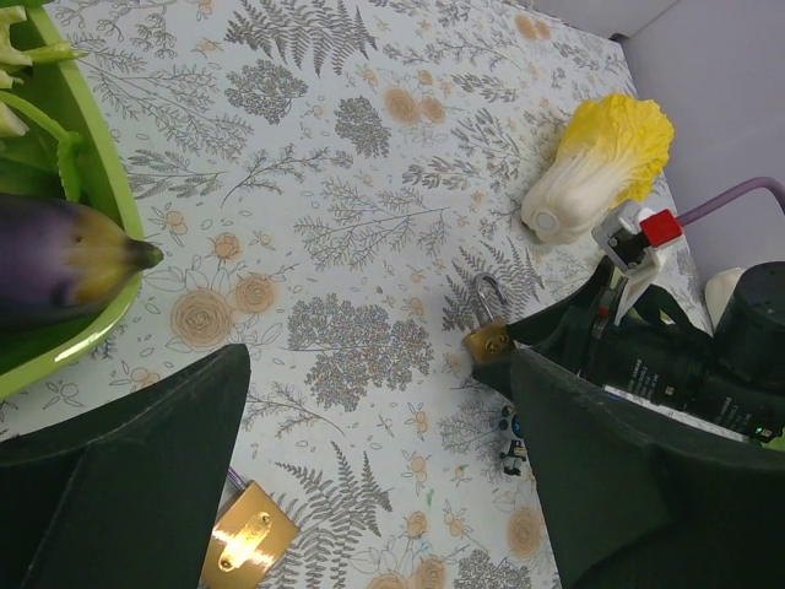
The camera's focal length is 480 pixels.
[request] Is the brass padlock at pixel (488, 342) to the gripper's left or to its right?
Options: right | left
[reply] right
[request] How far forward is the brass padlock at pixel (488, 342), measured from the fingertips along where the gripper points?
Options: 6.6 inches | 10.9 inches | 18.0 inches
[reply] 6.6 inches
